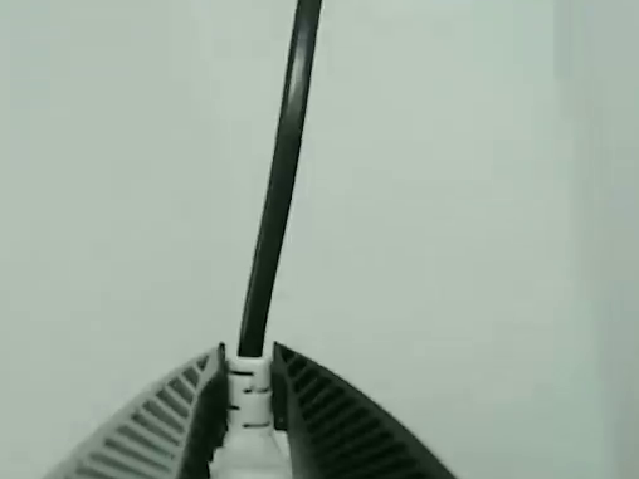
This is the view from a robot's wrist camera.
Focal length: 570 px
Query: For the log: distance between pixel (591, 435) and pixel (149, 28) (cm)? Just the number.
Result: 54.4
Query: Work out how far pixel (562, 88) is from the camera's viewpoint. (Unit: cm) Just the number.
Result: 49.5
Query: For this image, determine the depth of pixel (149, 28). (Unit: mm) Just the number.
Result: 456
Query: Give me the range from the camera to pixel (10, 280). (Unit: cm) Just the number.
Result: 44.5
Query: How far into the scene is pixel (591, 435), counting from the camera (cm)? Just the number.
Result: 55.6
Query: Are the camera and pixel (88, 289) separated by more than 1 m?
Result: no
